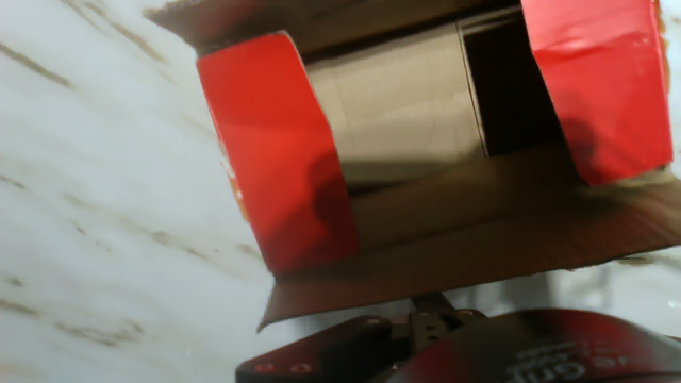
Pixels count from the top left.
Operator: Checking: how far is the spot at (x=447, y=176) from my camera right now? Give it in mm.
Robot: 366 millimetres
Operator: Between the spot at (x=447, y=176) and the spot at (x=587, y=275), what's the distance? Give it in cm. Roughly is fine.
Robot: 17 centimetres
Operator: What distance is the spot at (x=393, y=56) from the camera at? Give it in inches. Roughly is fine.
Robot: 15 inches
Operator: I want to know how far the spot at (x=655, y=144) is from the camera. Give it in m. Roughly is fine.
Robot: 0.25 metres
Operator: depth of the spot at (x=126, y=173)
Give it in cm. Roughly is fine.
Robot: 39 centimetres
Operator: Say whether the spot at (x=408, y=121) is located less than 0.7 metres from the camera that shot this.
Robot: yep
